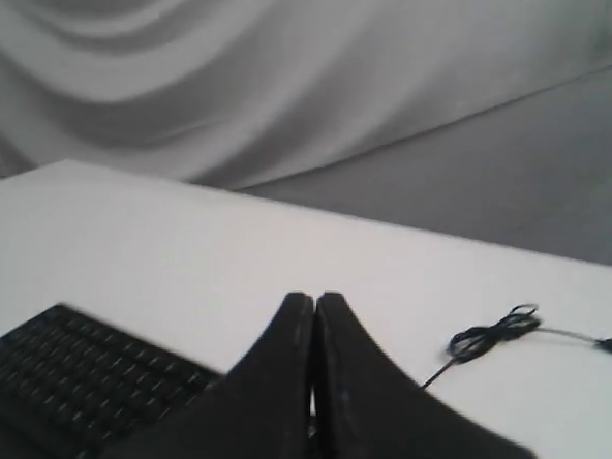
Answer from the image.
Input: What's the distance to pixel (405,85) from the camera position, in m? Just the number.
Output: 1.034
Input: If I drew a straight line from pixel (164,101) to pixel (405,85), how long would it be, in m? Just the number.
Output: 0.548
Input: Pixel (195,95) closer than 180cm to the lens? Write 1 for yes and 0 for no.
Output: 1
